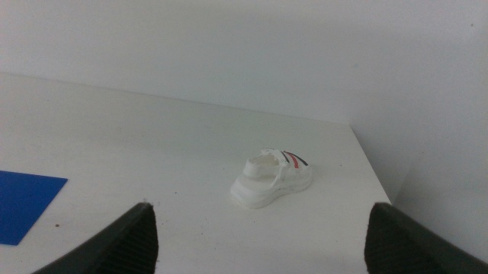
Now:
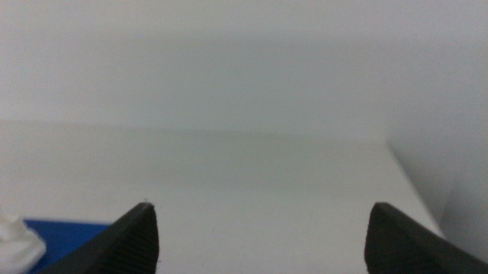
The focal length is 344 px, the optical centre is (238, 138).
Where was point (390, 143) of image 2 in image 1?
[354, 125]
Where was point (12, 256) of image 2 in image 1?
out of view
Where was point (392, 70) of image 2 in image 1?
[363, 52]
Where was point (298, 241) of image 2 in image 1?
[260, 212]
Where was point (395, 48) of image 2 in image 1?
[368, 30]
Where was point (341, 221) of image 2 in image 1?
[303, 195]
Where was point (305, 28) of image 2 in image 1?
out of view
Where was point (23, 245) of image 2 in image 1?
out of view
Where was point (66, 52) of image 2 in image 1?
out of view
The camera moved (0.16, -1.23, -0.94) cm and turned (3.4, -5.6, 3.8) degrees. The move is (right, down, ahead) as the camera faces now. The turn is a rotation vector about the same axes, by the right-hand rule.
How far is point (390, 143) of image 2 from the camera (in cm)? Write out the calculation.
In image 1: (354, 125)
Lens distortion: small
Corrected for the turn = (354, 125) rotated by (-3.4, 5.6, -3.8) degrees = (392, 136)
Disparity in y = 136 − 143 = -7 px, too small to triangulate
Depth by eye ≈ 64.8 cm
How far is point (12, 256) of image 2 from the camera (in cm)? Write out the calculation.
In image 1: out of view, so can't triangulate
Depth by eye ≈ 32.2 cm
